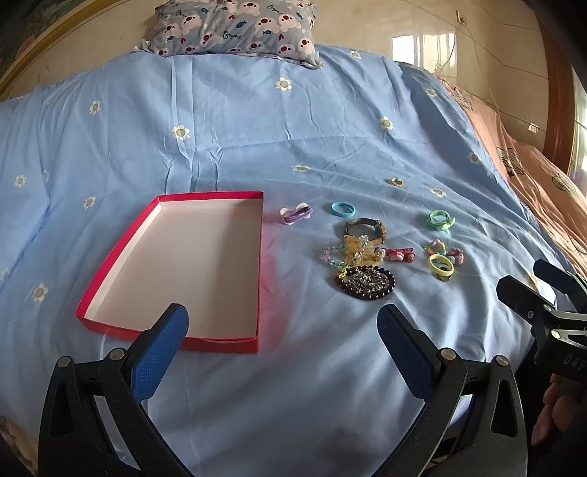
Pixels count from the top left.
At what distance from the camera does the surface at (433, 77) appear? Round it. 23 in.
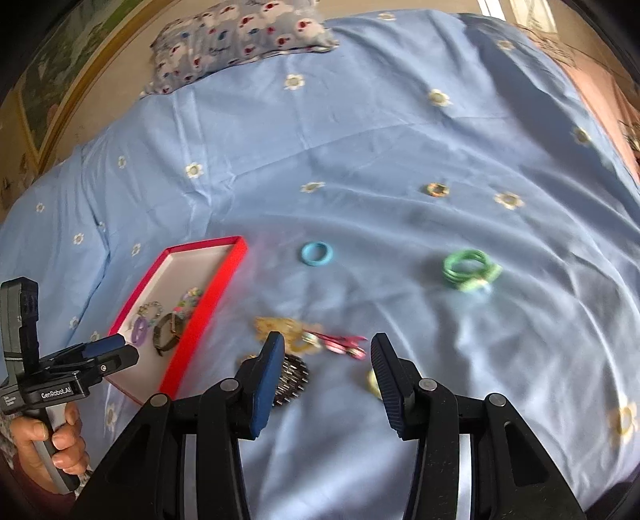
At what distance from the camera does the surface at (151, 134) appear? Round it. 18 in.
